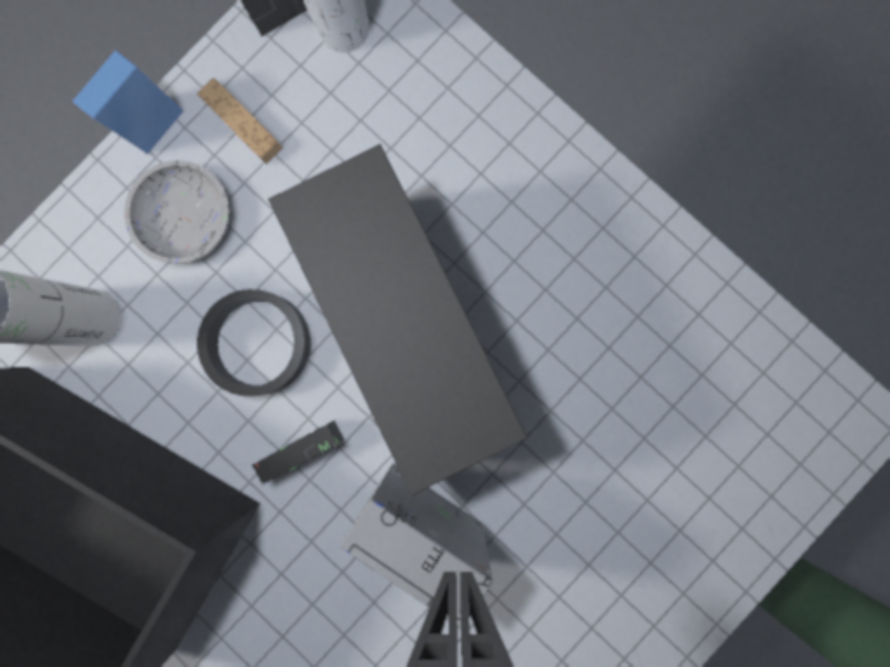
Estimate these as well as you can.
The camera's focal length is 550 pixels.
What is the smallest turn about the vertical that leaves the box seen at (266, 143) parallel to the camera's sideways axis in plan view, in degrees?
45
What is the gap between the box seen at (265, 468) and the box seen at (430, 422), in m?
0.055
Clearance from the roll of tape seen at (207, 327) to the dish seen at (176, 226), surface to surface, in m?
0.042
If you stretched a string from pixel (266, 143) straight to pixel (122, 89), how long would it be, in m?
0.114
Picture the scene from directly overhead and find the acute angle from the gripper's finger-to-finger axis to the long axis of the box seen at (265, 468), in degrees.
28
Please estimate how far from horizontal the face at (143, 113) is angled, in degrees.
90
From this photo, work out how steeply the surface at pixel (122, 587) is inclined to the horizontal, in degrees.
0
